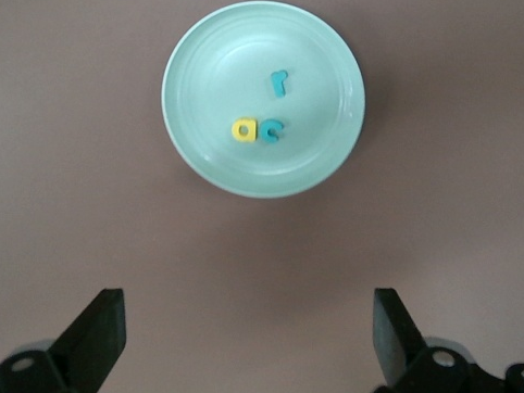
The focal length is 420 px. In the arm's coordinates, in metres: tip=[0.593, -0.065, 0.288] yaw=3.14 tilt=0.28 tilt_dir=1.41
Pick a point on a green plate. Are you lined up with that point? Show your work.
Green plate: pixel (258, 62)
Spot straight below the gripper: (278, 100)
Error right in the picture ≈ -0.019 m
Error up in the picture ≈ 0.040 m
Picture right, in the arm's axes = (cos(yaw), sin(yaw)) = (cos(3.14), sin(3.14)) = (-1.000, 0.002)
Picture up, in the arm's axes = (-sin(yaw), cos(yaw)) = (-0.002, -1.000)
Move = error right * picture right + error up * picture up = -0.019 * (-1.000, 0.002) + 0.040 * (-0.002, -1.000) = (0.019, -0.040) m
Target = tip + move = (0.593, -0.065) + (0.019, -0.040) = (0.612, -0.105) m
Length of the move = sqrt(0.019^2 + (-0.040)^2) = 0.044 m
Lined up (within 0.02 m)? 0.044 >= 0.02, so no
